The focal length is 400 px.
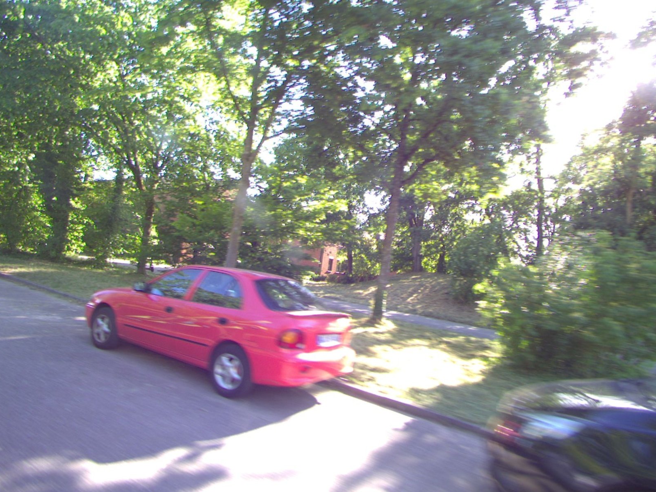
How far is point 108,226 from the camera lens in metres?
17.5

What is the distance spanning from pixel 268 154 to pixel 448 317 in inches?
390

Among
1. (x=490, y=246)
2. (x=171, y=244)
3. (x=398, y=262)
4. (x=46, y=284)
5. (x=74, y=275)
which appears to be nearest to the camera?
(x=46, y=284)

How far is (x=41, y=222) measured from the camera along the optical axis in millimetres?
18106

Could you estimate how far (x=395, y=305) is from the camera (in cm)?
1910

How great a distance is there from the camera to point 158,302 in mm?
5235

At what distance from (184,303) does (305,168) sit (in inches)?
344

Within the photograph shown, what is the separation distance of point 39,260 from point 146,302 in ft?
45.0

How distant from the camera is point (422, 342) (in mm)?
9500

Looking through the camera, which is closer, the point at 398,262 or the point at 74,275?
the point at 74,275

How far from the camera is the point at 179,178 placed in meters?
14.2

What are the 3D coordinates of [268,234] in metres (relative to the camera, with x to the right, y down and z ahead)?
(-1.91, -0.36, 13.17)

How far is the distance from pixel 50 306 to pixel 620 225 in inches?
724

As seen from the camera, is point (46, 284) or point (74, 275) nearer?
point (46, 284)

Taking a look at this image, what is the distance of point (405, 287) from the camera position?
22.8 m

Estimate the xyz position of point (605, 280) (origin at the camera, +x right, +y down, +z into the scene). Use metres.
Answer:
(4.19, 0.49, 5.95)

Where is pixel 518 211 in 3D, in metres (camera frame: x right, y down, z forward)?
(12.20, -2.10, 25.49)

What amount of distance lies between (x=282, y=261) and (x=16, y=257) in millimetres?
11724

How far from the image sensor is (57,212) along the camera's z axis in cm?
1682

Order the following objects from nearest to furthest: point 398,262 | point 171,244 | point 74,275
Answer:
point 74,275 < point 171,244 < point 398,262

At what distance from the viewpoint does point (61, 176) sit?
16769mm

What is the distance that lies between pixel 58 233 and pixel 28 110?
5316mm
